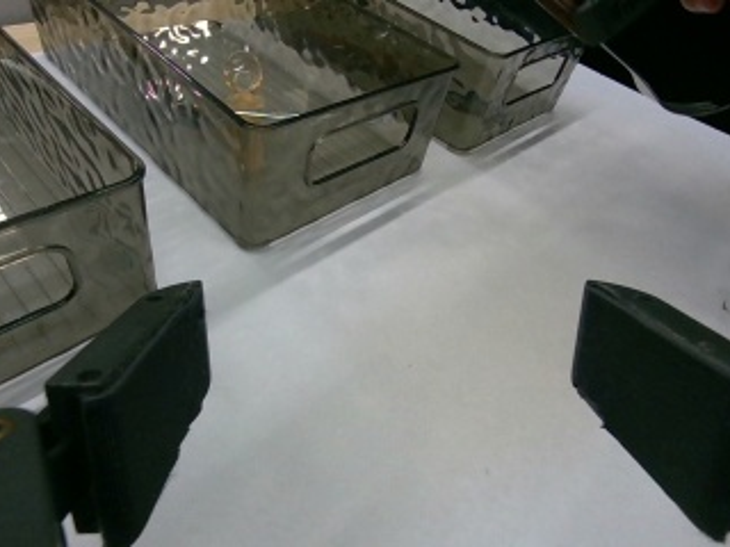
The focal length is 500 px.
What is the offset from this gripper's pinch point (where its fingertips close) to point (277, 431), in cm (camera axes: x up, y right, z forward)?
(-5.7, -4.3, 8.7)

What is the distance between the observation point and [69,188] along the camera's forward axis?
0.256 m

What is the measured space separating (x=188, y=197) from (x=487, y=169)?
8.27 inches

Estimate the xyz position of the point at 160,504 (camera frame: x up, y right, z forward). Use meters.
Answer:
(-0.083, -0.073, 0.175)

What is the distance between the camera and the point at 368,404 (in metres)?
0.217

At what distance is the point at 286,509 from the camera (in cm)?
18.1

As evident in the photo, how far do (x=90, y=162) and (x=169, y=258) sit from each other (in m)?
0.059

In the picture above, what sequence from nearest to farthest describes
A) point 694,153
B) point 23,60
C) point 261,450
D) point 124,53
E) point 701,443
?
point 701,443
point 261,450
point 23,60
point 124,53
point 694,153

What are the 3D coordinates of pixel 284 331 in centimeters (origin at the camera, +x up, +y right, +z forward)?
(-2.8, -3.9, 23.4)

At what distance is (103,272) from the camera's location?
0.624 feet

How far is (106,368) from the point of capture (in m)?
0.064

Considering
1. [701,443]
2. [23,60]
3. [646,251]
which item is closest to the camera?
[701,443]

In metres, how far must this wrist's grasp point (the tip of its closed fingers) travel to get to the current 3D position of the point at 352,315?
0.137

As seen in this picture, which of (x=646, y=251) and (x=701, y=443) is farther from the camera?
(x=646, y=251)

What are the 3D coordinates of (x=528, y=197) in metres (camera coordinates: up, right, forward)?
(0.054, 0.114, 0.350)

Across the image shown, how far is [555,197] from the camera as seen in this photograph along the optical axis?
0.357 metres

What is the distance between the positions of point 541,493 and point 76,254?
8.03 inches

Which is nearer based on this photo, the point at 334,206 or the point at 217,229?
the point at 217,229

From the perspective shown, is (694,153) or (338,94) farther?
(694,153)

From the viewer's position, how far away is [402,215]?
31.1 cm

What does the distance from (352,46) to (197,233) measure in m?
0.179

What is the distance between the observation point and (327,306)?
0.818ft

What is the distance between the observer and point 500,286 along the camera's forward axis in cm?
28.4

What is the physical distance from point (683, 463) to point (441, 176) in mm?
290

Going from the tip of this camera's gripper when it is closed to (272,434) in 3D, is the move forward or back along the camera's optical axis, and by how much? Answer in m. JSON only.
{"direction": "forward", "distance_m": 0.086}

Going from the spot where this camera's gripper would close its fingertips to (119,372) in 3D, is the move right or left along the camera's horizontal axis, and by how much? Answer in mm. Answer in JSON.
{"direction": "left", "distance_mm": 39}

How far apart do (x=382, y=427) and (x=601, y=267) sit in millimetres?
186
